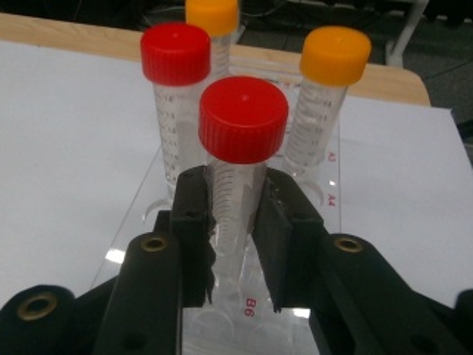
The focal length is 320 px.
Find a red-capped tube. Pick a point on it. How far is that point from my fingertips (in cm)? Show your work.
Where the fingertips would meet: at (225, 195), depth ≈ 11.2 cm
Red-capped tube: at (240, 148), depth ≈ 6.0 cm
Ahead = object depth - fingertip depth = 6.0 - 11.2 = -5.2 cm
Right of the fingertips ≈ -0.1 cm
Down from the fingertips ≈ -1.2 cm
Distance = sqrt(ahead^2 + right^2 + down^2) = sqrt((-5.2)^2 + (-0.1)^2 + (-1.2)^2) = 5.3 cm
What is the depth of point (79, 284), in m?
0.175
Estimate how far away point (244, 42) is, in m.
1.596
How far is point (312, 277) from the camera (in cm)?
7.6
